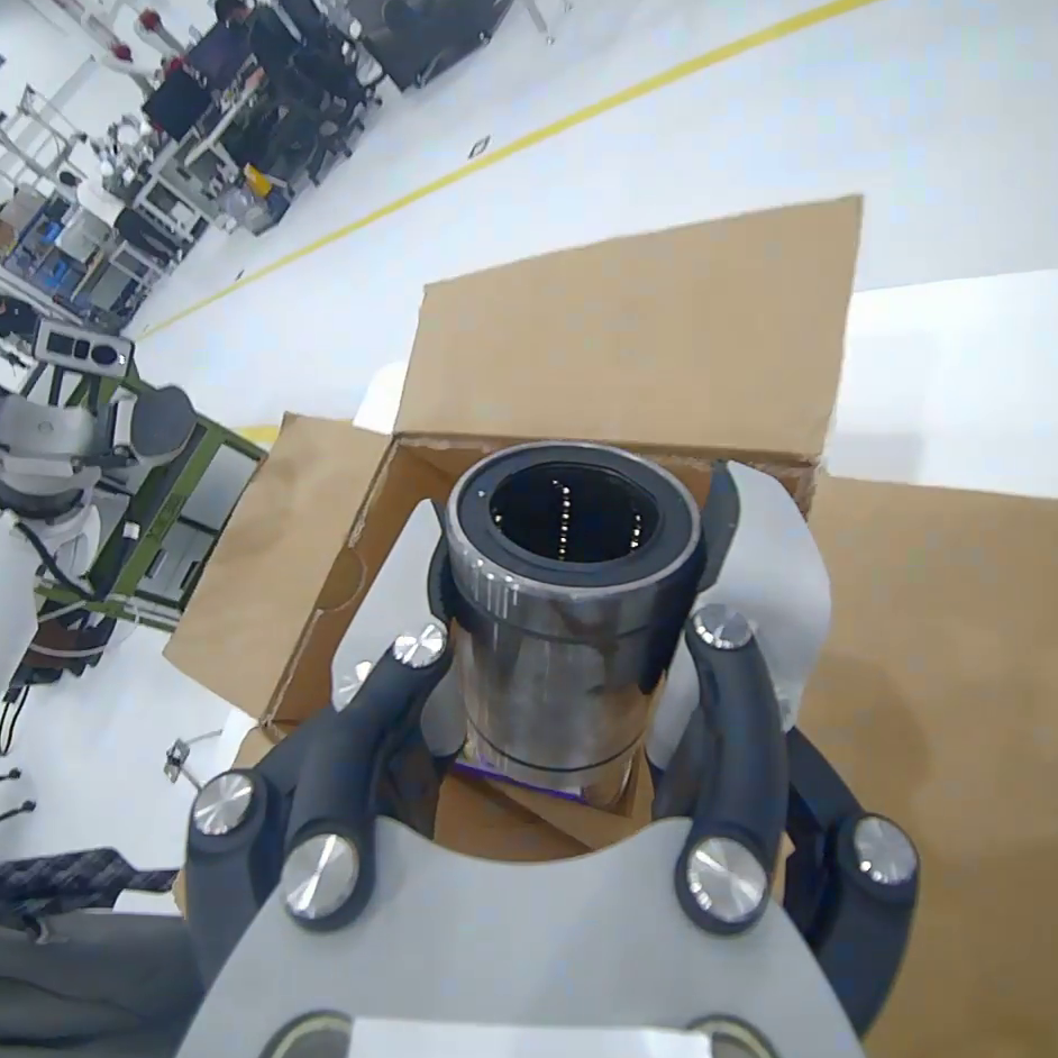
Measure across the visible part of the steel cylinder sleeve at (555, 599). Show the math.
Actual span ≈ 7.9 cm
Opposite edges: (503, 772), (603, 446)
Apparent span = √((603 - 503)² + (772 - 446)²) = 341 px
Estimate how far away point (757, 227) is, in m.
0.25
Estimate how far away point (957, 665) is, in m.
0.17
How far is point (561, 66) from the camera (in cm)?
253.4
